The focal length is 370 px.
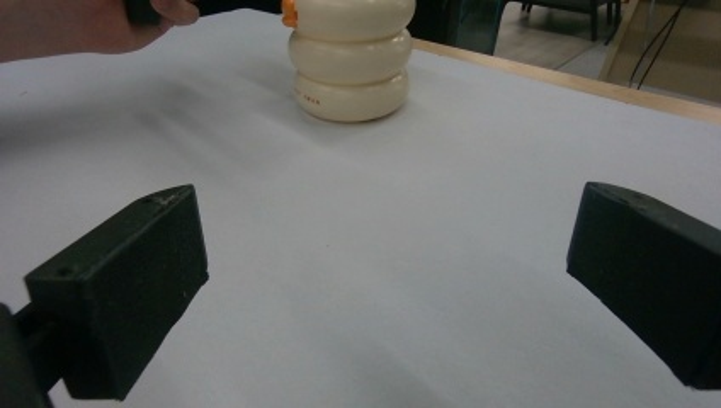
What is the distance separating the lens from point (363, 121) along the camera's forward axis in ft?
1.027

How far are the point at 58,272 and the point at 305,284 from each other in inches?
5.18

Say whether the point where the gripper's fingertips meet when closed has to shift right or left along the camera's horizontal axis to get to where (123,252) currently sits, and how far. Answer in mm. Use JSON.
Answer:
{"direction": "left", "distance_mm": 49}

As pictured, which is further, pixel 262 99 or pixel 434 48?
pixel 434 48

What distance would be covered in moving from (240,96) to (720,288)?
1.197 feet

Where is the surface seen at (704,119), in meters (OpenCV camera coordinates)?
(0.321, -0.078, 0.342)

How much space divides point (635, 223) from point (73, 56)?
581 millimetres

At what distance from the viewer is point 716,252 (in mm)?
60

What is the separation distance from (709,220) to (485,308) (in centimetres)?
15.4

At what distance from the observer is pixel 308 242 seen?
8.04 inches

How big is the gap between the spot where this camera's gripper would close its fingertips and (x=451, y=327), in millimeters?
76

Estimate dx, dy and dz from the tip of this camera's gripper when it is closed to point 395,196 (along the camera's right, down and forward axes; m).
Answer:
(0.014, -0.011, 0.122)

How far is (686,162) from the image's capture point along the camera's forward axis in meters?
0.258

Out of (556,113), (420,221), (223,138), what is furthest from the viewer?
(556,113)

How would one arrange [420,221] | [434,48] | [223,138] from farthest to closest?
[434,48] → [223,138] → [420,221]

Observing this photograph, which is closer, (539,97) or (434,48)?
(539,97)

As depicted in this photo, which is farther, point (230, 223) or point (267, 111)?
point (267, 111)

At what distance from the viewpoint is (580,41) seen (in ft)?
9.203

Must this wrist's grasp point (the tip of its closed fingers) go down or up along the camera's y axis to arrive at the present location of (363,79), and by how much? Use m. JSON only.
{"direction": "up", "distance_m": 0.102}

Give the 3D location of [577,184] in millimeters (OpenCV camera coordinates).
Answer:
(142, -13, 240)

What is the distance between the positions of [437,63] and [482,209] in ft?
0.847

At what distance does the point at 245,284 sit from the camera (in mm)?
182

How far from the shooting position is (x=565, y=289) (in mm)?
176

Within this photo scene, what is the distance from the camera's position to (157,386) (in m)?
0.144

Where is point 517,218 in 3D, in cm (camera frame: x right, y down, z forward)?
(9.2, 0.9, 21.6)

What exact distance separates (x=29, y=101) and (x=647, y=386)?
502mm

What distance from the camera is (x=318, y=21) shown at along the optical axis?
0.256 meters
